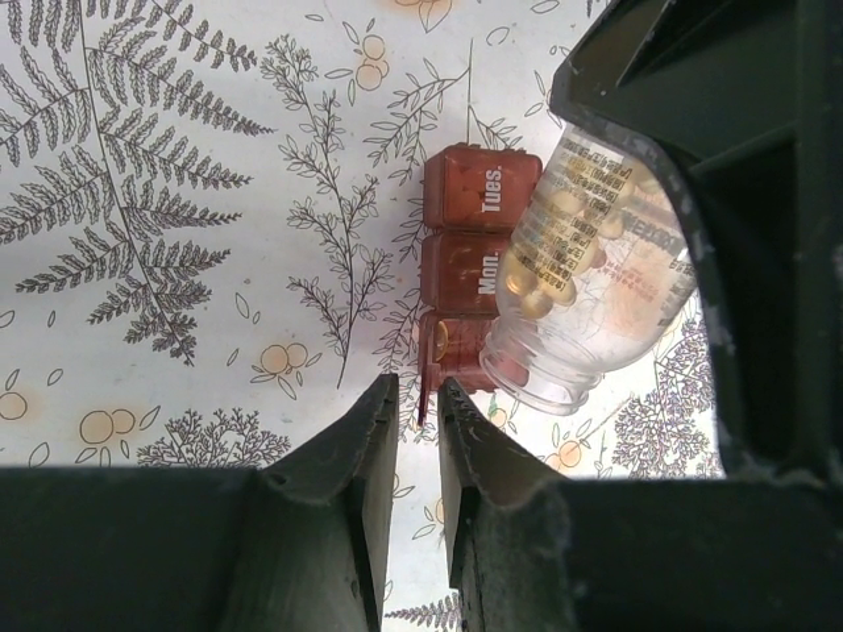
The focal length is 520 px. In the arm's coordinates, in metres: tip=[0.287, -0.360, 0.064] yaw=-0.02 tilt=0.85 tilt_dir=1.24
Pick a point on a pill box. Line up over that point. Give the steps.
Pill box: pixel (474, 191)
Going straight down, the gripper lands at: (376, 362)
Offset right in the picture ~ 0.024 m
Offset up in the picture ~ 0.059 m
Picture right, in the arm's axes = (cos(yaw), sin(yaw)) = (cos(-0.02), sin(-0.02)) = (1.000, -0.020)
Picture up, in the arm's axes = (-sin(yaw), cos(yaw)) = (0.020, 1.000)
Move = offset right * picture right + offset up * picture up = 0.024 * (1.000, -0.020) + 0.059 * (0.020, 1.000) = (0.025, 0.059) m
Goal = tip + move = (0.287, -0.360) + (0.025, 0.059) = (0.312, -0.301) m
Length of the move = sqrt(0.025**2 + 0.059**2) = 0.064 m
Lined up to begin with (within 0.02 m)? 0.064 >= 0.02, so no
